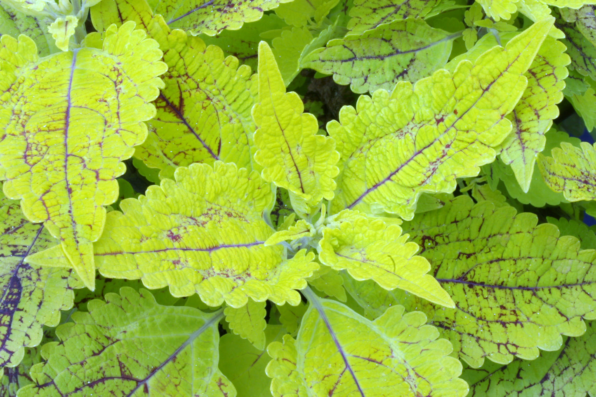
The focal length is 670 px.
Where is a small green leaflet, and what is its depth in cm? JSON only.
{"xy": [432, 133], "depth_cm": 20.0}
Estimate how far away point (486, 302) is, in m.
0.23
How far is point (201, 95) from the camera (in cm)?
21.8
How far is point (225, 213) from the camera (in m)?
0.20
